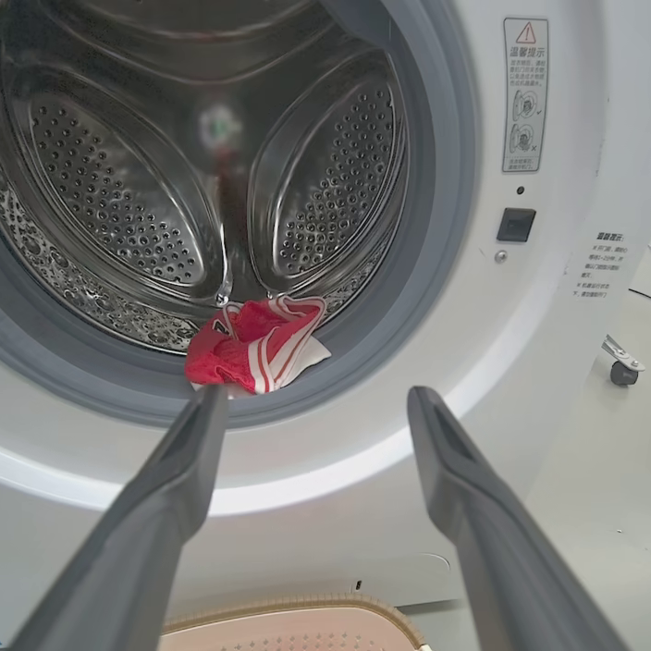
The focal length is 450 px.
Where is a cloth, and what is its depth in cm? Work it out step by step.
Location: (252, 348)
Edges: (187, 352), (317, 340)
Span in the image = √((317 − 187)² + (352 − 340)²) = 131 px
Physical span ≈ 10.4 cm
Distance from the camera = focal length × physical span ÷ span in the image = 450 × 10.4 ÷ 131 = 35.7 cm
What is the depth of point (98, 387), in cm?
30.9
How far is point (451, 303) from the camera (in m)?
0.315
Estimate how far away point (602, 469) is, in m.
0.788
